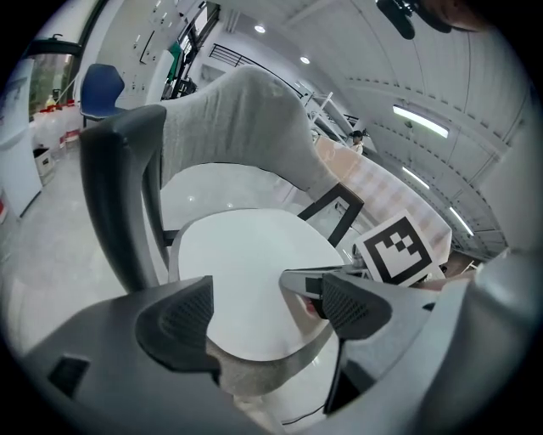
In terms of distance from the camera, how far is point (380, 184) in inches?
15.95

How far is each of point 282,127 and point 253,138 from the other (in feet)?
0.327

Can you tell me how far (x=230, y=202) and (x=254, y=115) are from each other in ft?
2.872

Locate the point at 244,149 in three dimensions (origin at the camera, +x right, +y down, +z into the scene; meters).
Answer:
(-0.068, -0.176, 0.325)

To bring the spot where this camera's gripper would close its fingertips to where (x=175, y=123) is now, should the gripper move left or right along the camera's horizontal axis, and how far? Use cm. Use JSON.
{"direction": "left", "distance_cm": 12.1}

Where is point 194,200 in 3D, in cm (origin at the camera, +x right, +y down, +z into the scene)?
(-59.3, -10.8, 92.7)

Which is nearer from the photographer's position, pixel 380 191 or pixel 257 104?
pixel 257 104

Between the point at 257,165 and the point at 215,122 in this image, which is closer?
the point at 215,122

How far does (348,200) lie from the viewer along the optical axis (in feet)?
1.220

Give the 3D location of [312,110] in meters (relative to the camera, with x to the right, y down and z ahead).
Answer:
(0.942, -2.283, 2.291)

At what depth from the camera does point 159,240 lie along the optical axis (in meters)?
0.193

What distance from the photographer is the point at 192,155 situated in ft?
0.674

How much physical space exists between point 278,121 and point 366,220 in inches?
20.93

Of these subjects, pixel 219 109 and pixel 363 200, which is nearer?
pixel 219 109

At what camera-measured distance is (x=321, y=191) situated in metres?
0.419

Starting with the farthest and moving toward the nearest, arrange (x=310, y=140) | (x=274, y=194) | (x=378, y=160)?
(x=378, y=160) > (x=274, y=194) > (x=310, y=140)

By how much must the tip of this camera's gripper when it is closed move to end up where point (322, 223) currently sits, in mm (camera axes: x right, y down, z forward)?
(187, -22, 340)

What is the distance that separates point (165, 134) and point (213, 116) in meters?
0.141

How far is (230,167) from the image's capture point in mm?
1672

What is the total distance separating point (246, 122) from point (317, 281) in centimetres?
35.9

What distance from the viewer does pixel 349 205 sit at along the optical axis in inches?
14.51

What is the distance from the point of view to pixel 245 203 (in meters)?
1.169

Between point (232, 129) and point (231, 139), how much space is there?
0.081 ft

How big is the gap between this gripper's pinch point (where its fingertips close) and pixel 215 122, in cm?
28.6

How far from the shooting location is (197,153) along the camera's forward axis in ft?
0.706

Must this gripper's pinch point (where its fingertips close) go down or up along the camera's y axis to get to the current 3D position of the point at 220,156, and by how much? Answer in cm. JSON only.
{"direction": "up", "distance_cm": 19.3}

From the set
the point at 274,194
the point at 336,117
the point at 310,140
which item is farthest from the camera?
the point at 336,117
